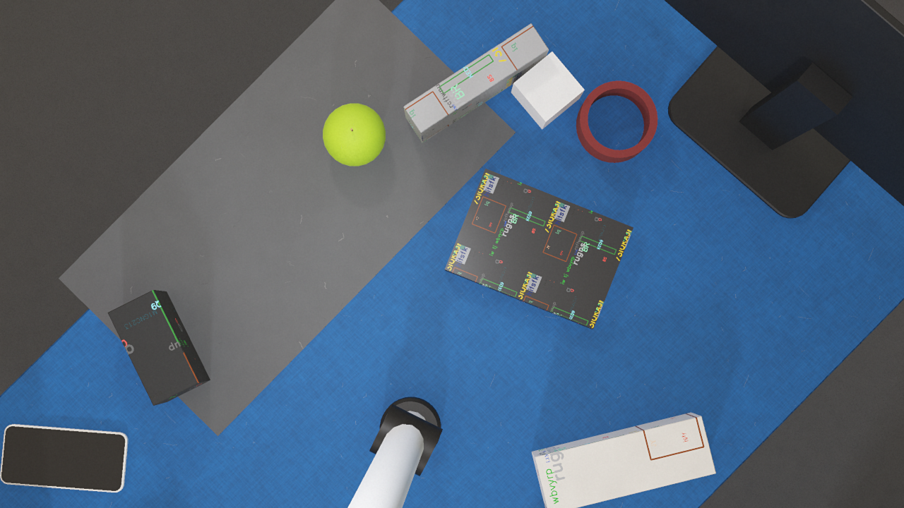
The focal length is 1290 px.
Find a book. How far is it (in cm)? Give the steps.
Pixel: (539, 248)
Endpoints: (464, 219), (612, 278)
Apparent size = √((612 − 464)² + (278 − 219)²) = 159 px
Actual size ≈ 19.6 cm
Depth = focal length × actual size ÷ apparent size = 1290 × 19.6 ÷ 159 = 159.0 cm
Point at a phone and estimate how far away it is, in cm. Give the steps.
Pixel: (63, 458)
Endpoints: (61, 487), (66, 428)
Apparent size = √((66 − 61)² + (487 − 428)²) = 59 px
Actual size ≈ 7.3 cm
Depth = focal length × actual size ÷ apparent size = 1290 × 7.3 ÷ 59 = 159.6 cm
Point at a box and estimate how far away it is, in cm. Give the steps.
Pixel: (623, 462)
Endpoints: (539, 483), (707, 441)
Apparent size = √((707 − 539)² + (483 − 441)²) = 173 px
Actual size ≈ 20.6 cm
Depth = focal length × actual size ÷ apparent size = 1290 × 20.6 ÷ 173 = 153.6 cm
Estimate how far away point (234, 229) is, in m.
1.611
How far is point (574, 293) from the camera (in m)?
1.578
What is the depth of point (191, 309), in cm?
160.5
